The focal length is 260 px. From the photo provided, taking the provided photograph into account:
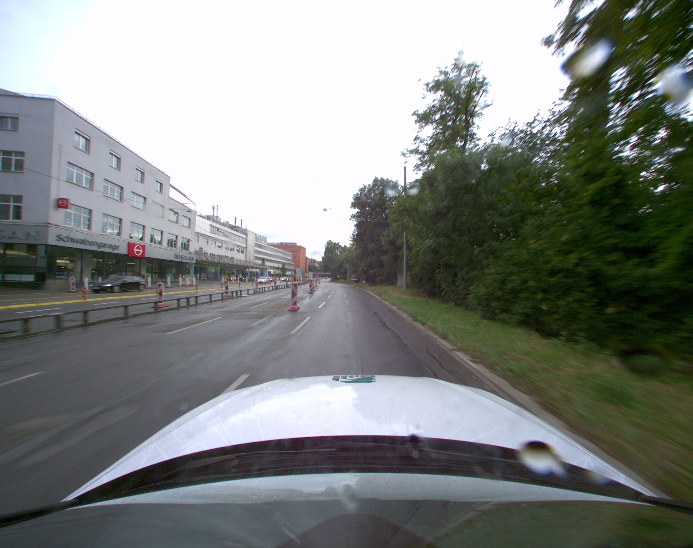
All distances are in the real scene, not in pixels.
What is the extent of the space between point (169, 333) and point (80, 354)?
2.12 meters

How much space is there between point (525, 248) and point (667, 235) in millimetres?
3282

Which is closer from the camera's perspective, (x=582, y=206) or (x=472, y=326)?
(x=472, y=326)

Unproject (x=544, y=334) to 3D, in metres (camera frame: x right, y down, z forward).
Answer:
(5.30, 1.59, 6.97)

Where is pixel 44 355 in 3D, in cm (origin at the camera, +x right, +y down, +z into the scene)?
(-616, 164, 551)

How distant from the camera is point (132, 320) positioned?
32.9 ft

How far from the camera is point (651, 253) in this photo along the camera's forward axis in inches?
220

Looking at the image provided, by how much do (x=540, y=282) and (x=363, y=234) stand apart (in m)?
28.7

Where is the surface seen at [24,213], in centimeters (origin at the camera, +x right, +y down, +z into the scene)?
(-2840, -530, 2383)

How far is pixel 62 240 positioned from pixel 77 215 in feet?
11.1

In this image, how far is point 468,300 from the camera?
8.48 meters

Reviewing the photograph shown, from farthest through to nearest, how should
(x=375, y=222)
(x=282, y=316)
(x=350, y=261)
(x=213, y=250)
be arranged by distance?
(x=213, y=250), (x=350, y=261), (x=375, y=222), (x=282, y=316)

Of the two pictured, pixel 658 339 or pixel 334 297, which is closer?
pixel 658 339

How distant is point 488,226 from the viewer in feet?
32.0

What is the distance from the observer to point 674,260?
483 cm

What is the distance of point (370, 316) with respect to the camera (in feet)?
33.5

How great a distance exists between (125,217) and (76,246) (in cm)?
796

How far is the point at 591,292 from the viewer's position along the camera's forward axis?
625 cm

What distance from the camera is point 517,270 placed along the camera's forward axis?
8.01 metres

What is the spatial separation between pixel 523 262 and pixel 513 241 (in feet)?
4.80

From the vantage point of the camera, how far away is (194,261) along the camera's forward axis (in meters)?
51.1

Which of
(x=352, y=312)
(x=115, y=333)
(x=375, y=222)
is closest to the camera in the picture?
(x=115, y=333)

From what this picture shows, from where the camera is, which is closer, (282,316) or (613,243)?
(613,243)
